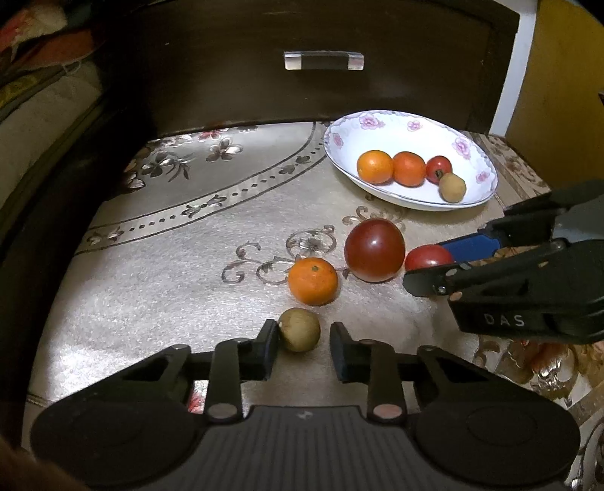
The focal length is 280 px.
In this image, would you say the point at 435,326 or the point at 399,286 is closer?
the point at 435,326

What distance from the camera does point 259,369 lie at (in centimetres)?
10.0

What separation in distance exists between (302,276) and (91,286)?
0.574 feet

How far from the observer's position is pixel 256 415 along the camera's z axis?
58mm

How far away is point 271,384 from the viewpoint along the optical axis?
5.84 inches

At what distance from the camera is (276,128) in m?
0.32

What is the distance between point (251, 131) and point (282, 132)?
1.57 inches

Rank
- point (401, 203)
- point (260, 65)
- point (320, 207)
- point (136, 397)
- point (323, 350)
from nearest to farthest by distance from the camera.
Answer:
point (136, 397), point (323, 350), point (401, 203), point (320, 207), point (260, 65)

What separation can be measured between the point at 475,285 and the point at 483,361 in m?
0.07

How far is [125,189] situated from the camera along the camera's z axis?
264 millimetres

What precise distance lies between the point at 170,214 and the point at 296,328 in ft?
0.57

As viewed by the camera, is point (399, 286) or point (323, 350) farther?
point (399, 286)

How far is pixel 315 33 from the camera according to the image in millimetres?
239

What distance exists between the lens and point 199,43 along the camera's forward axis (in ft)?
0.76

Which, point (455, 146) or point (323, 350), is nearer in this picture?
point (323, 350)

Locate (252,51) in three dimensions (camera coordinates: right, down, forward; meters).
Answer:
(-0.059, -0.240, 0.251)

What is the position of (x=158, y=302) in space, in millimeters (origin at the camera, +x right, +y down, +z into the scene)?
(-103, 29, 179)

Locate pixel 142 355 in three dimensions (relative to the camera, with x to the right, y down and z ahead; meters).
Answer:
(-0.104, 0.061, 0.152)

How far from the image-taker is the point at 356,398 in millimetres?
143

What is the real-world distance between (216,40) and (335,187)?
223 millimetres

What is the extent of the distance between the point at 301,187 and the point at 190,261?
123 millimetres

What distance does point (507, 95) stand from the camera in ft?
2.01

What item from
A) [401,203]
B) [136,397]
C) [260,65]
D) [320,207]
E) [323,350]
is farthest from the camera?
[260,65]
